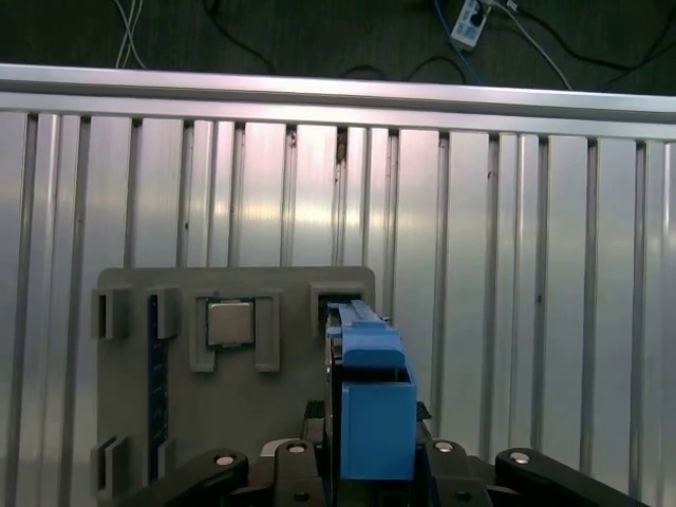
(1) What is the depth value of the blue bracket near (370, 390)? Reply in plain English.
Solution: Estimated at 11.5 centimetres.
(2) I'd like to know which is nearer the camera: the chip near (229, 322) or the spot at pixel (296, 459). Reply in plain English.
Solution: The spot at pixel (296, 459), by the look of it.
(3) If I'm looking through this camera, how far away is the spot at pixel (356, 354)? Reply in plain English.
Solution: Looks like 11.8 centimetres.
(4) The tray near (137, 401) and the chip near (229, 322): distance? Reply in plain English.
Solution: 9.3 centimetres
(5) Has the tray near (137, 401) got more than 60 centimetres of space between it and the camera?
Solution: No.
